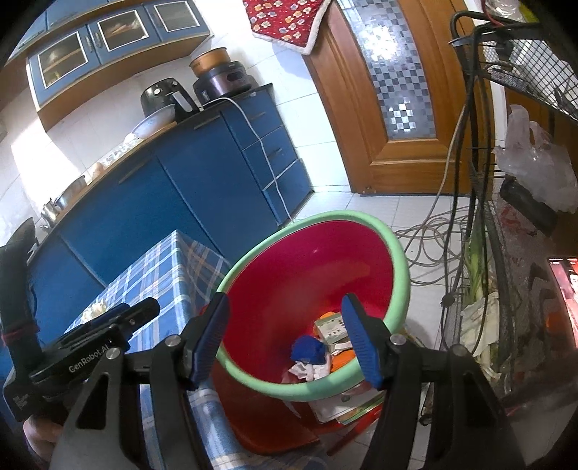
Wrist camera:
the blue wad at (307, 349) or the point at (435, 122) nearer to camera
the blue wad at (307, 349)
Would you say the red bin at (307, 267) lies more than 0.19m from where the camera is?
yes
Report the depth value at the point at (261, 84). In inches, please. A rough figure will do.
approx. 42in
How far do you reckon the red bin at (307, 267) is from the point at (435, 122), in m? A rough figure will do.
approx. 0.95m
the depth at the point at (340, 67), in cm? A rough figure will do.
approx. 77cm
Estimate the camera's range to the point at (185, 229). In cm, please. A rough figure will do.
approx. 84cm
